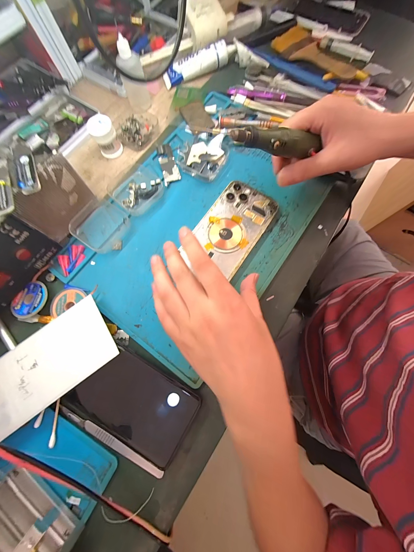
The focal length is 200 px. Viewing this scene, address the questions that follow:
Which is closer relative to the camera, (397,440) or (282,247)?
(397,440)

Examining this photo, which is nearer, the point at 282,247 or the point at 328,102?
the point at 328,102

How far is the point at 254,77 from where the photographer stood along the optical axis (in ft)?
1.142

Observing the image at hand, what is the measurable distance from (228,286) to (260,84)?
368 millimetres

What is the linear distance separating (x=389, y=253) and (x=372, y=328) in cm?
108.3

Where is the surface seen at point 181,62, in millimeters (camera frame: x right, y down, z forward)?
(-43, -360, 345)

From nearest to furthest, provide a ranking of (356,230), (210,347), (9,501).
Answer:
(210,347) → (9,501) → (356,230)

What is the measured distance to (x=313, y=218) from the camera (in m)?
0.281

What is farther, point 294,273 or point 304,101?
point 304,101

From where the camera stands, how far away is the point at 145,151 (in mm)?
322

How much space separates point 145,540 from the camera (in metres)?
0.201

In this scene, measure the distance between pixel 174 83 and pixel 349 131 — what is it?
12.28 inches

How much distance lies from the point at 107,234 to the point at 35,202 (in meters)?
0.080

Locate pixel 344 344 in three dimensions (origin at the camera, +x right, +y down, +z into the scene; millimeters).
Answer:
(196, 98, 292)

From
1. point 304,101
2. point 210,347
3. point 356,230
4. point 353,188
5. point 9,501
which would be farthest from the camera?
point 356,230

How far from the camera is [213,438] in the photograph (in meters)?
0.212

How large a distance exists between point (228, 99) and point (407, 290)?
1.273 feet

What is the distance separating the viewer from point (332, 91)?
0.317 metres

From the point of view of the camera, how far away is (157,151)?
31.1cm

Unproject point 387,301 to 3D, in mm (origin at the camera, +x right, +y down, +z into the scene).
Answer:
(247, 34, 281)

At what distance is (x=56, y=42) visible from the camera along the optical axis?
31.1 centimetres

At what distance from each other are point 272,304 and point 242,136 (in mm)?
181

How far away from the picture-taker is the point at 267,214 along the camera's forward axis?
0.277m
